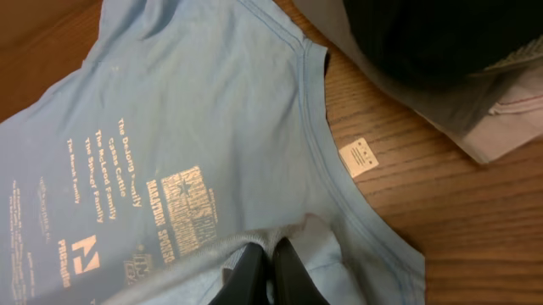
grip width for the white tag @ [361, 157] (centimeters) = 2
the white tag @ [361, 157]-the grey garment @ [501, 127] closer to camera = grey garment
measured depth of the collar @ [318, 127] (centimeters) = 24
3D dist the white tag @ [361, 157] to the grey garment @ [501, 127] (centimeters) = 9
